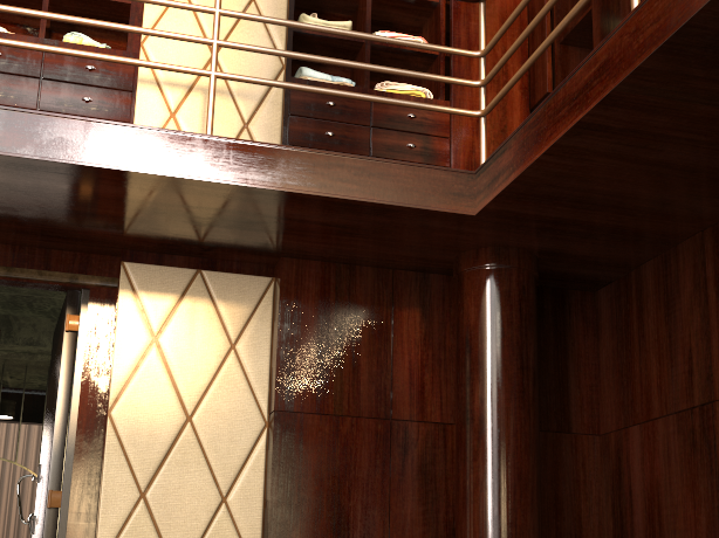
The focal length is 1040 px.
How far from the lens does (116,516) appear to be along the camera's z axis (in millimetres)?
3681

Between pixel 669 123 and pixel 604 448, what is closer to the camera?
pixel 669 123

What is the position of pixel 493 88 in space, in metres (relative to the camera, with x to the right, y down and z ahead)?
(0.60, -0.81, 4.72)

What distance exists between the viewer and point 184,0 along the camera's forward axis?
437 centimetres

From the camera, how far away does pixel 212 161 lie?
11.1 feet

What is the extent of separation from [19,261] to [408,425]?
1.63 metres

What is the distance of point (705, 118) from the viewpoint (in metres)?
2.87

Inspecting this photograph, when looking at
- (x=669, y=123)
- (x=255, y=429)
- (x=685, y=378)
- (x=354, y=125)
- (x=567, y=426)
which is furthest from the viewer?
(x=354, y=125)

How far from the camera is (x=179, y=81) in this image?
4.25m

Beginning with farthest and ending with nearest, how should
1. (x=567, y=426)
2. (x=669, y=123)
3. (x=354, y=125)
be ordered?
(x=354, y=125)
(x=567, y=426)
(x=669, y=123)

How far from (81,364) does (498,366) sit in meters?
1.58

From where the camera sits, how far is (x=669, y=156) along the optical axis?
3100 millimetres

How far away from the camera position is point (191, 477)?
3791 mm

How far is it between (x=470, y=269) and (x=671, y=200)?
2.66ft

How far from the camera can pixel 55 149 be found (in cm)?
326

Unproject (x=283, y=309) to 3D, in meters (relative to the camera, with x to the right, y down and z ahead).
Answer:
(-0.29, 0.16, 3.99)

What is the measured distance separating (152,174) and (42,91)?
3.60 feet

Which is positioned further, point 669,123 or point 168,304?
point 168,304

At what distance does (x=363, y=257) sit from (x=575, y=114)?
1.32 m

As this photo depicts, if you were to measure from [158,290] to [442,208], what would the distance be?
3.82 ft

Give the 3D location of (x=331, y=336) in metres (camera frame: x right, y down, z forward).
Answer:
(-0.11, 0.26, 4.01)

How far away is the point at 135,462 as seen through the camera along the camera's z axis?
375 centimetres

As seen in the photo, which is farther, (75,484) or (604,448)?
(604,448)
